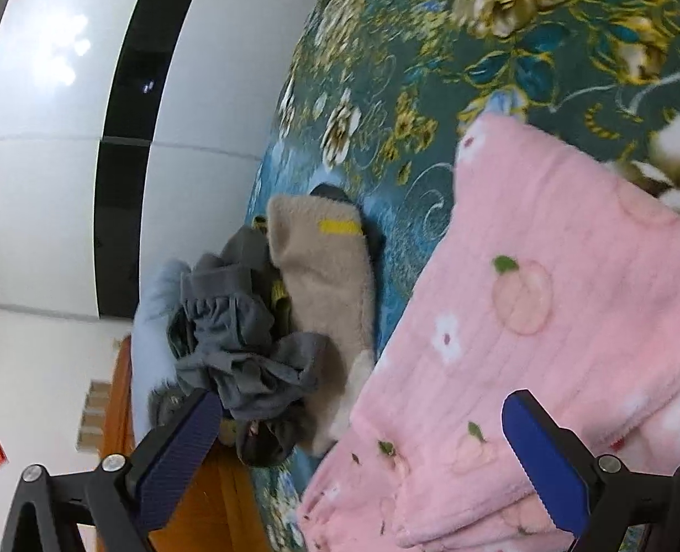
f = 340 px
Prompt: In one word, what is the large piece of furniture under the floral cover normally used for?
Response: Sleeping

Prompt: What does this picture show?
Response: It shows a robot gripper's view of a bed with a floral cover, with a soft pink fruit-patterned cloth and a pile of dark and tan fabric items lying on it.

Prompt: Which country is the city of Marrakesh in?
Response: Marrakesh is in Morocco.

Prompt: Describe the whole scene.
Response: The view is tilted and looks across a green and blue floral cover, with two dark gripper fingers with blue inner pads at the lower edge. A pink cloth with peach and white flower designs lies on the right, and crumpled dark grey and tan fabric items are heaped near the middle. Behind them are some orange-brown wood and tall white panels split by a black strip.

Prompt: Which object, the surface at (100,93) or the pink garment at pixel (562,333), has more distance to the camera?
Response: surface at (100,93)

